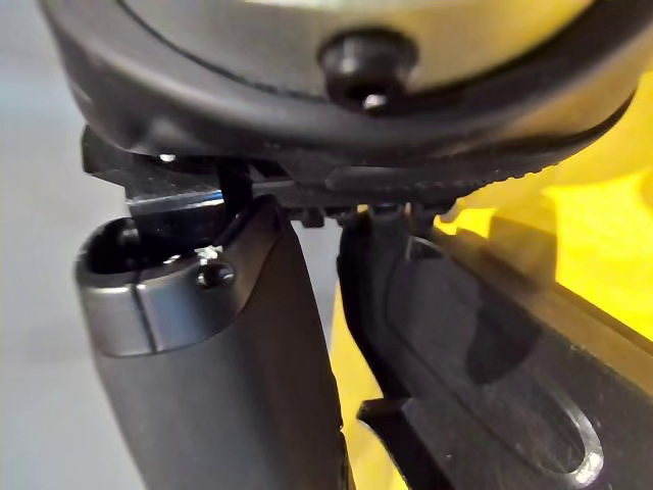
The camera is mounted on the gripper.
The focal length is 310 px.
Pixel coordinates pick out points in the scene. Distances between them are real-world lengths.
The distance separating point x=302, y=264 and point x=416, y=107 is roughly 49 mm.
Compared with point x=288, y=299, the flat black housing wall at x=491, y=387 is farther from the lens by 71 mm.
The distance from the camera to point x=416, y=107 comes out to 52 mm.
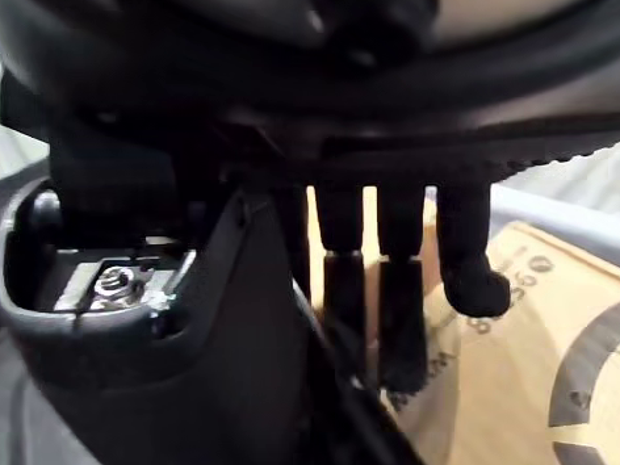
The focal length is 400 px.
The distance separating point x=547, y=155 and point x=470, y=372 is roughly 90 mm.
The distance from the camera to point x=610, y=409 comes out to 113 mm.
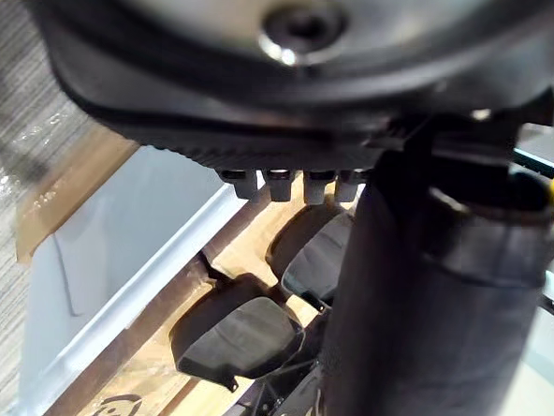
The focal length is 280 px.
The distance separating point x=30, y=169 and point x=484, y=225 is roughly 872 mm.
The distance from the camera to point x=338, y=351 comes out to 64 mm.
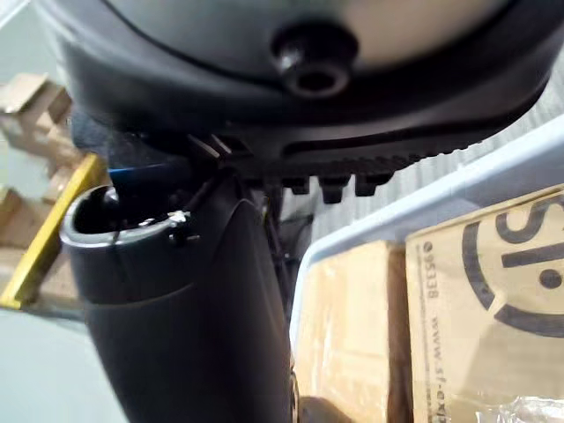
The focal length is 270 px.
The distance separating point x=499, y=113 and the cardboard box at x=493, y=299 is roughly 147 mm.
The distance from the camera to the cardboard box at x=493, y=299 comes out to 161 mm.
